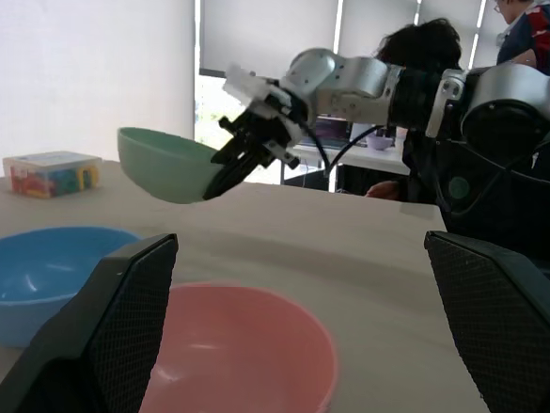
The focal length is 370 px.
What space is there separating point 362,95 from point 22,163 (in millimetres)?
559

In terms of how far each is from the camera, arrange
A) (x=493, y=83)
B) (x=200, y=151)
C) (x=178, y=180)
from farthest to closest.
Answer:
1. (x=200, y=151)
2. (x=178, y=180)
3. (x=493, y=83)

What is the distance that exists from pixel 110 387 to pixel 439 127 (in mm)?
351

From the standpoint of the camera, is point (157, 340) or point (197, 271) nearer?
point (157, 340)

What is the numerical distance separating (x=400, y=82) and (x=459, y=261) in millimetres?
310

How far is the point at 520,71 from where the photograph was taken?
0.309 meters

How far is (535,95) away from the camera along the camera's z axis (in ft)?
0.990

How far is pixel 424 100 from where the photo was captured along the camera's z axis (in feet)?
1.138

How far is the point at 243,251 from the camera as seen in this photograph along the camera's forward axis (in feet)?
1.410

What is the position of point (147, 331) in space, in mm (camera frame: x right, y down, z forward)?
(-28, 27, 79)

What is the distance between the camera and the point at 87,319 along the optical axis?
6.1 centimetres

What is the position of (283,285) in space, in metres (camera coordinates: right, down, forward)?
(0.008, 0.078, 0.363)

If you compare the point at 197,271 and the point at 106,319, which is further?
the point at 197,271

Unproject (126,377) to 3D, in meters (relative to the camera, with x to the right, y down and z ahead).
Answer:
(-0.028, 0.032, 0.068)

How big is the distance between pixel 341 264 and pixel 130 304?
0.366 m

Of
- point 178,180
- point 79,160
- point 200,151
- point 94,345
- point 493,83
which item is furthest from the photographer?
point 79,160

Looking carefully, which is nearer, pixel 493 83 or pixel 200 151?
pixel 493 83

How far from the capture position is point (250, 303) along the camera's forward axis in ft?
0.808

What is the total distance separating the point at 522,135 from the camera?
311 millimetres

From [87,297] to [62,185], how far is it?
64.0 cm

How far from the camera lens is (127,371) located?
0.069 metres

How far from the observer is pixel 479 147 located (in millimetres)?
334

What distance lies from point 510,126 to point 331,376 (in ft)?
0.862
